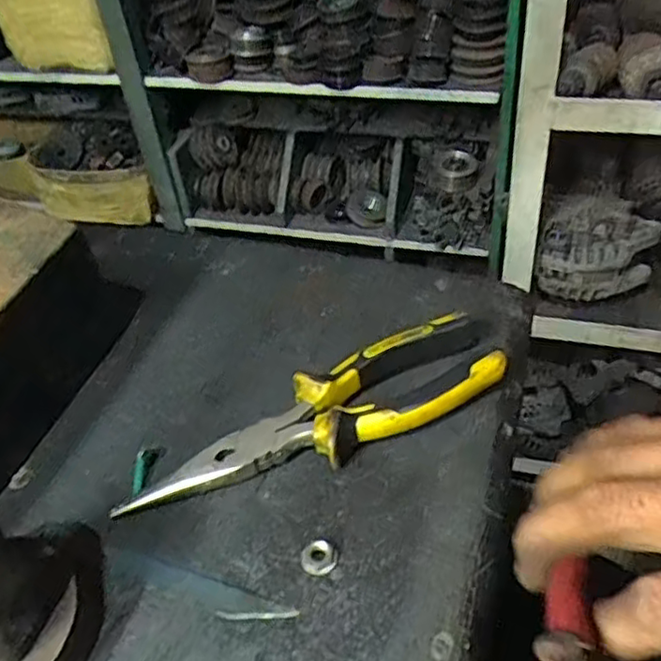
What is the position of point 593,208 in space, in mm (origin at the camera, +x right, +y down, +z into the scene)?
(352, -163, 886)

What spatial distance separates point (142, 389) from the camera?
0.372 metres

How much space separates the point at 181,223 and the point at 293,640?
1211mm

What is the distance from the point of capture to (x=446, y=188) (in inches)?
45.74

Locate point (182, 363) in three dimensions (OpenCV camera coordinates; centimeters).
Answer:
(-8.6, 1.9, 38.5)

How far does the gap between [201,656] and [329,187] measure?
3.838 ft

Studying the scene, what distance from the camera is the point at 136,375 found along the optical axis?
1.247 ft

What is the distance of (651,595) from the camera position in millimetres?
207

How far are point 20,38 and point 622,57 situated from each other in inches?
41.77

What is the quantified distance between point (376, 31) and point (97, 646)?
1021 millimetres

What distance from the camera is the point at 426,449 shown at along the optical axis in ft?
1.058

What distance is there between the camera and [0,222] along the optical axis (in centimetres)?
34.6

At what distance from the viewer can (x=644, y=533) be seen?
0.703ft

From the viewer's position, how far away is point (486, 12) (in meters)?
0.953

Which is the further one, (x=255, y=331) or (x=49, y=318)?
(x=255, y=331)

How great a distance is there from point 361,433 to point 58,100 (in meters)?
1.396

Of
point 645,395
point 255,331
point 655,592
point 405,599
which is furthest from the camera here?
point 645,395

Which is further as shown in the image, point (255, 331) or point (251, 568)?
point (255, 331)

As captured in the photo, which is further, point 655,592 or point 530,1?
point 530,1

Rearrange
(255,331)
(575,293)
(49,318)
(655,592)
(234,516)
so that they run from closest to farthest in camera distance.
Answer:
1. (655,592)
2. (234,516)
3. (49,318)
4. (255,331)
5. (575,293)

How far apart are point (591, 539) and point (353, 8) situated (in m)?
1.047

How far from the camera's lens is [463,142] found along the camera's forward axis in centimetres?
118.0

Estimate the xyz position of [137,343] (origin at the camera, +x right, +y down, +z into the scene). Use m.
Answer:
(-0.116, 0.008, 0.400)
